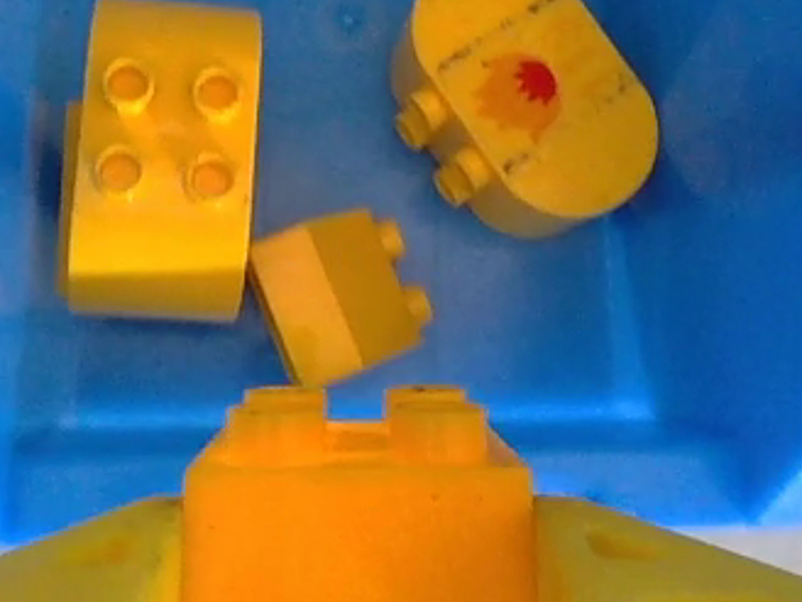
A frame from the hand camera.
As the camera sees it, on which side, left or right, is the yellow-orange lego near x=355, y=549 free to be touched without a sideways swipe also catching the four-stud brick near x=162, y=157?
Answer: right
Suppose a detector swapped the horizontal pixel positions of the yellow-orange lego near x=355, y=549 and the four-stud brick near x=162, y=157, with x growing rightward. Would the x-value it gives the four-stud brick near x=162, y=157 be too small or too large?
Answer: too large
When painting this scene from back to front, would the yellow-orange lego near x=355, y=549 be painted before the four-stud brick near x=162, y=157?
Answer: no
